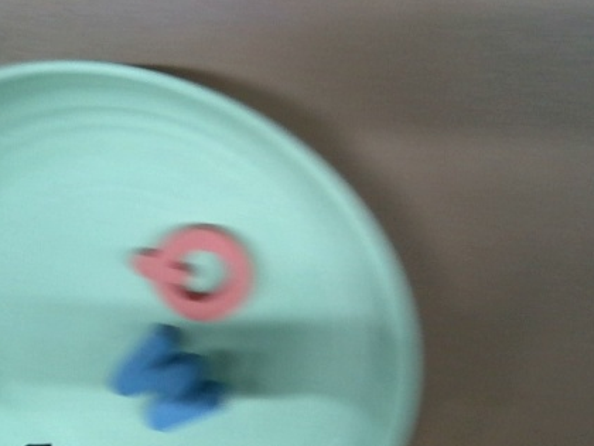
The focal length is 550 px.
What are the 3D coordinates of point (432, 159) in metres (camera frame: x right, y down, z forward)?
(0.042, -0.020, 0.178)

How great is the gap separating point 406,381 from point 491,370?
4.7 cm

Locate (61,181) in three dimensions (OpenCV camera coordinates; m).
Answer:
(-0.078, -0.014, 0.176)

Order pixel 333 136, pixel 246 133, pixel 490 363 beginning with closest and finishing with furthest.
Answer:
pixel 246 133 → pixel 333 136 → pixel 490 363

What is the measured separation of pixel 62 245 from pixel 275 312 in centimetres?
7.7

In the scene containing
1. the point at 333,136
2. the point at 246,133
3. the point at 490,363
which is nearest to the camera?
the point at 246,133

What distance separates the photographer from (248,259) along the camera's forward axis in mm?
182

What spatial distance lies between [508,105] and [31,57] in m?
0.147

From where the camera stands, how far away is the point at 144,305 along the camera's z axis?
0.191m

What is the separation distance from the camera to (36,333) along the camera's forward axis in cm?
19.6

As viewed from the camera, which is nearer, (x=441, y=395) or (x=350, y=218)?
(x=350, y=218)

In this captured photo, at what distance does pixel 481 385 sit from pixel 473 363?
11 millimetres

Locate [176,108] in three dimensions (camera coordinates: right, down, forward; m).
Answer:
(-0.035, -0.032, 0.157)

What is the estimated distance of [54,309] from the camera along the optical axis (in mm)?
192

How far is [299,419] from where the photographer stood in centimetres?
20.2

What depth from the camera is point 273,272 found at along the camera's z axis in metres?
0.186

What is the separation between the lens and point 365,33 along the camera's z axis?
0.167 metres

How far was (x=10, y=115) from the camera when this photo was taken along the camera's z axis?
0.529ft

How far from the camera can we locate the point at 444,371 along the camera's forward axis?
0.662ft

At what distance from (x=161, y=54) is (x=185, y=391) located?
116 mm

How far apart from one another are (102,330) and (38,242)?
0.128 feet

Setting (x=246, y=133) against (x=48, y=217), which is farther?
(x=48, y=217)

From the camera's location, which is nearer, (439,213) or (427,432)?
(439,213)
